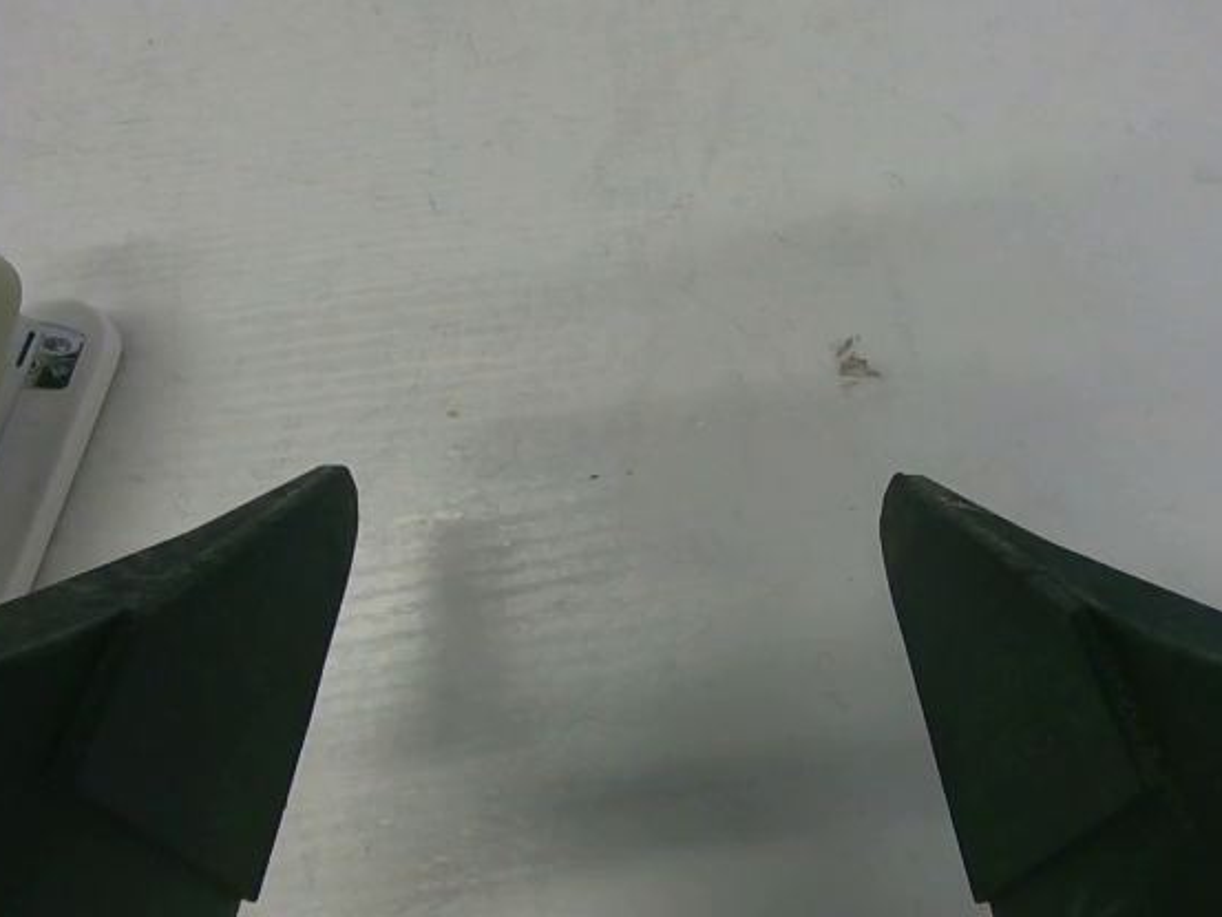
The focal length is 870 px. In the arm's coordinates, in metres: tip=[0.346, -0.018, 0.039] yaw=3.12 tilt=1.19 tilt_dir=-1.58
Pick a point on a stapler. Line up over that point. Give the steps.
Stapler: pixel (25, 374)
Going straight down, the gripper lands at: (626, 529)
Gap right in the picture: about -0.132 m
Gap up in the picture: about 0.032 m
Picture right, in the arm's axes = (cos(yaw), sin(yaw)) = (cos(3.12), sin(3.12)) = (-1.000, 0.022)
Picture up, in the arm's axes = (-sin(yaw), cos(yaw)) = (-0.022, -1.000)
Move = gap right * picture right + gap up * picture up = -0.132 * (-1.000, 0.022) + 0.032 * (-0.022, -1.000) = (0.131, -0.035) m
Goal = tip + move = (0.346, -0.018) + (0.131, -0.035) = (0.477, -0.053) m
Distance to move = sqrt(0.131^2 + (-0.035)^2) = 0.136 m
Lined up already (within 0.02 m)? 0.136 >= 0.02, so no
